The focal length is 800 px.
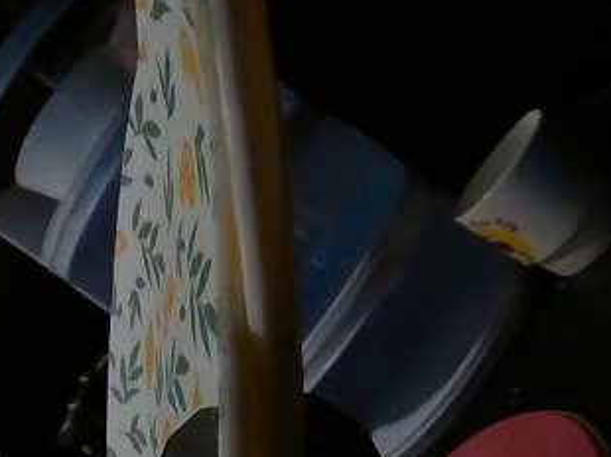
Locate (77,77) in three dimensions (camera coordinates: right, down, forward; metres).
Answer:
(-0.172, -0.114, 0.596)

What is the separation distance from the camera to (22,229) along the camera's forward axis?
0.608m

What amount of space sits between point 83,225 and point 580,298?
34.7 centimetres

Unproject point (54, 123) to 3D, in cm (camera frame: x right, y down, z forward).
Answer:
(-19.1, -8.1, 59.5)

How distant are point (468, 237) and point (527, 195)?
3.81 inches

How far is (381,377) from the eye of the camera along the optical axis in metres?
0.586

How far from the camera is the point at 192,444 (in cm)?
7.7

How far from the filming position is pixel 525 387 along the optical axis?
484mm

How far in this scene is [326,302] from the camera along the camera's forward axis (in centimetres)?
56.4

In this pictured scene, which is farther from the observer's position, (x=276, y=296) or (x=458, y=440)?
(x=458, y=440)

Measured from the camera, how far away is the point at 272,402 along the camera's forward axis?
0.231 ft

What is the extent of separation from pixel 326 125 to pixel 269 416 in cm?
56.1

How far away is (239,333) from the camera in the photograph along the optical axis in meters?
0.071

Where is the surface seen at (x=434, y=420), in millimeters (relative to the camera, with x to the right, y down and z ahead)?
(88, 132, 555)

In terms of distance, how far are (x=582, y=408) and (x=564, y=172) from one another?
0.527 ft

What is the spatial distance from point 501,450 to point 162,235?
285 millimetres

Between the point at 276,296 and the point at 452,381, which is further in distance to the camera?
the point at 452,381

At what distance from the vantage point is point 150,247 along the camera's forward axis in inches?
7.09

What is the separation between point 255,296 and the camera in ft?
0.232

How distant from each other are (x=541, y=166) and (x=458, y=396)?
161 millimetres
